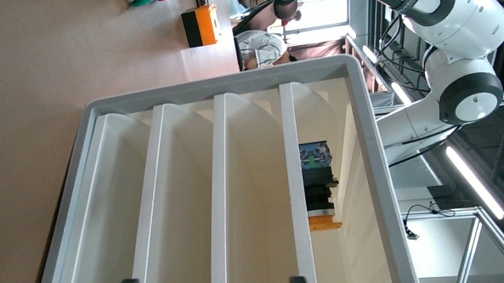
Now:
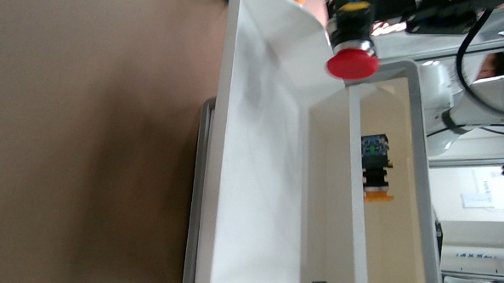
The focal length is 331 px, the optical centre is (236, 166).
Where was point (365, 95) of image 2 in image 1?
[299, 97]
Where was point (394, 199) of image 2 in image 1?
[342, 225]
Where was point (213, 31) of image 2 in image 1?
[110, 27]
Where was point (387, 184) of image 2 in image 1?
[332, 207]
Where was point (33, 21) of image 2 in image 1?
out of view
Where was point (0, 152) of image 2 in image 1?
out of view
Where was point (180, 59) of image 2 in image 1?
[53, 36]
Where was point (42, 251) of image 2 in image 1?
out of view
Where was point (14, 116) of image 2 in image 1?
out of view
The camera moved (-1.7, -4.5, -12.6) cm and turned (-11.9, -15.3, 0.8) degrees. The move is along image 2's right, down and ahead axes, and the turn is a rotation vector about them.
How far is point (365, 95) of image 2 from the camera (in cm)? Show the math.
Same point in image 1: (299, 97)
Lens distortion: small
Corrected for the turn = (299, 97) rotated by (11.9, 15.3, -0.8) degrees = (405, 8)
Shift in y = 8 - 95 = -87 px
Pixels from centre = 8 - 166 = -158 px
Depth = (focal length · move down - pixels from centre · move ahead) / shift = (331 · (-4.5) - (-158) · (-12.6)) / (-87) = (-1489.5 - 1990.8) / (-87) = -3480.3 / (-87) = 40.0 cm
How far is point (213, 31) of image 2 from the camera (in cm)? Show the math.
Same point in image 1: (110, 27)
Lens distortion: small
Corrected for the turn = (110, 27) rotated by (11.9, 15.3, -0.8) degrees = (193, -49)
Shift in y = -49 - 31 = -80 px
Pixels from centre = -49 - 166 = -215 px
Depth = (focal length · move down - pixels from centre · move ahead) / shift = (331 · (-4.5) - (-215) · (-12.6)) / (-80) = (-1489.5 - 2709) / (-80) = -4198.5 / (-80) = 52.5 cm
